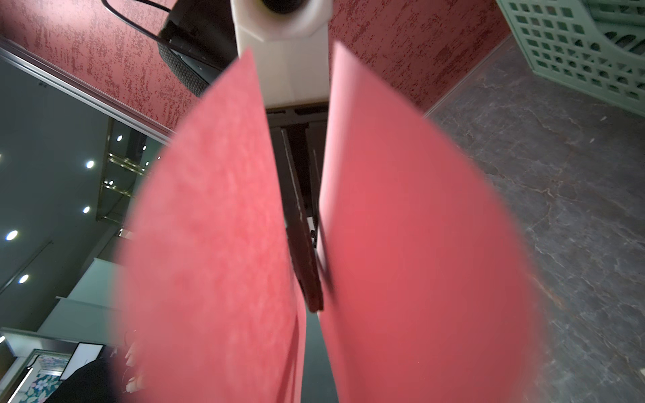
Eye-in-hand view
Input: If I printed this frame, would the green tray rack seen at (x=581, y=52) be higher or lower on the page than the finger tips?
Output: higher
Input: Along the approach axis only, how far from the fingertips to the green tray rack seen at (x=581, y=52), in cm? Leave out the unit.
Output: 24.6
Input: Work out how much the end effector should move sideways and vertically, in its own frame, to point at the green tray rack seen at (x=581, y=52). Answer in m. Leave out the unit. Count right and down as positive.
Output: (+0.305, -0.111)
